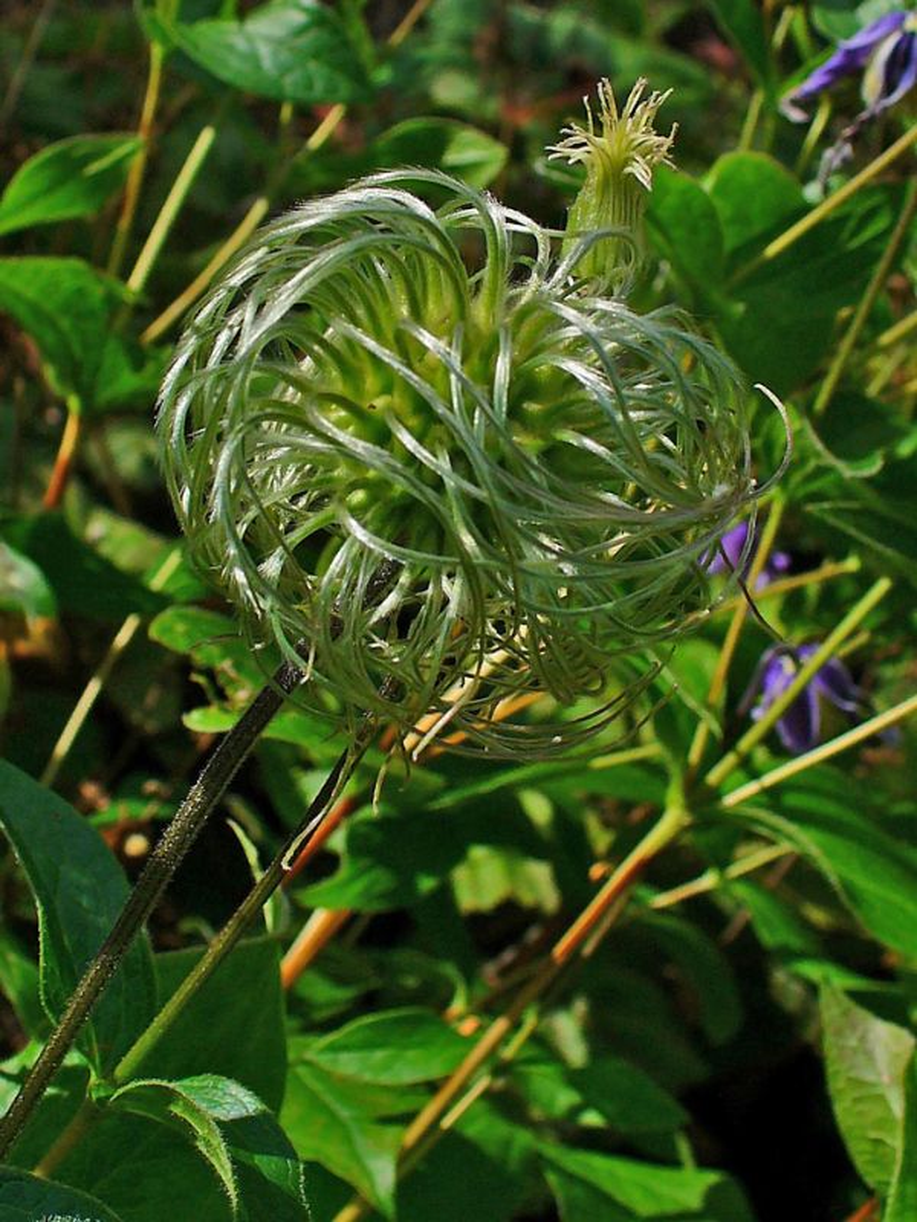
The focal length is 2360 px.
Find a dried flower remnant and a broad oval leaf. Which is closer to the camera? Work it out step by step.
Dried flower remnant: at (457, 445), depth ≈ 19.4 cm
Broad oval leaf: at (392, 1048), depth ≈ 28.7 cm
Depths: 19.4 < 28.7
Closer: dried flower remnant
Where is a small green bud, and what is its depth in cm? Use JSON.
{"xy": [613, 182], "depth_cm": 20.3}
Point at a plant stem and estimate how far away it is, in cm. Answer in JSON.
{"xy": [243, 912], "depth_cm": 20.0}
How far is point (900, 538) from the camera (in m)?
0.286
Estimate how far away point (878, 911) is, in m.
0.286
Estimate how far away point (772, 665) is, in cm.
32.3
